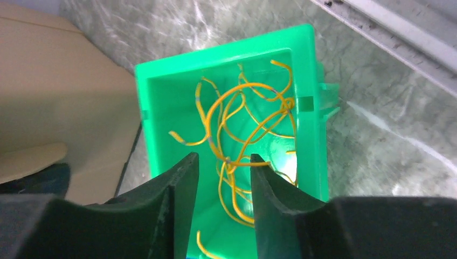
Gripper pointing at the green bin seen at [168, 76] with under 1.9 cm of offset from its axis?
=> No.
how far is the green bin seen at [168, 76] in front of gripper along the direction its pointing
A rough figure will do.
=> 4 cm along the approach axis.
